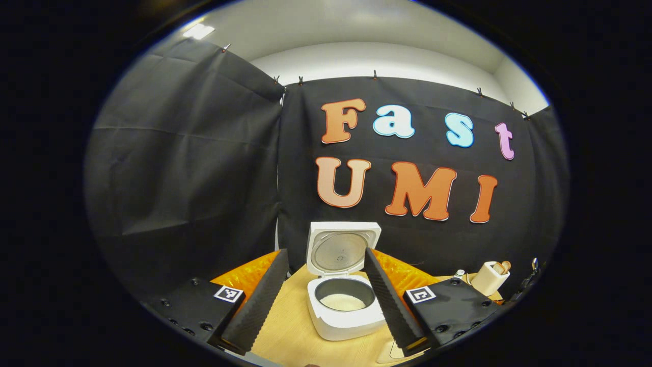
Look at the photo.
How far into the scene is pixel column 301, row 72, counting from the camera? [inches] 39
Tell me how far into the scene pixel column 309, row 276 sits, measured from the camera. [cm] 71
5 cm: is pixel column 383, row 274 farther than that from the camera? Yes.
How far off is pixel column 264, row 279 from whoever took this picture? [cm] 9
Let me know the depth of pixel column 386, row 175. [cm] 80
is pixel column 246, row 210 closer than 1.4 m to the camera Yes.
